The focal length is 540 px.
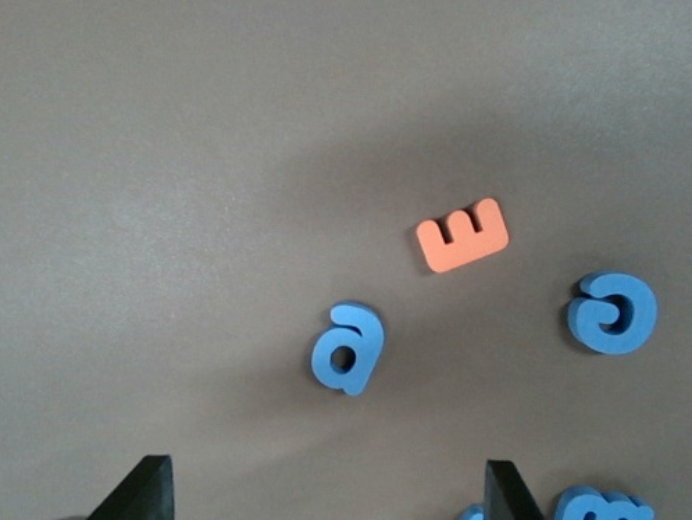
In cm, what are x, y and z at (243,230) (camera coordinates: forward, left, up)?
(20.9, 3.9, 1.1)

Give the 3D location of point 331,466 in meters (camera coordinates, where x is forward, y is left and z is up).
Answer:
(0.219, 0.006, -0.085)

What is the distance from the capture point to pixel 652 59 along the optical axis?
0.662ft

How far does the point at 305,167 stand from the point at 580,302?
11.8 centimetres

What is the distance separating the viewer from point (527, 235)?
0.684 ft

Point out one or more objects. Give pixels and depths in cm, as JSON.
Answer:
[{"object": "blue letters", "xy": [348, 346], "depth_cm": 21.3}]

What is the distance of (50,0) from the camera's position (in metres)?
0.201

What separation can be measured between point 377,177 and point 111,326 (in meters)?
0.119

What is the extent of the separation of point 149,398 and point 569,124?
196 mm

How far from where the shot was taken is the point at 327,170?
0.206 m

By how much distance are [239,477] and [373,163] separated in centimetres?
13.8

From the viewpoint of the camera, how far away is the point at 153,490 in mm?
137

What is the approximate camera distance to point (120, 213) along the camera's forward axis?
0.208m

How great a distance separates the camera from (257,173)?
0.207 meters

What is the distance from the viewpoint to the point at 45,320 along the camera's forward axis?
212 mm
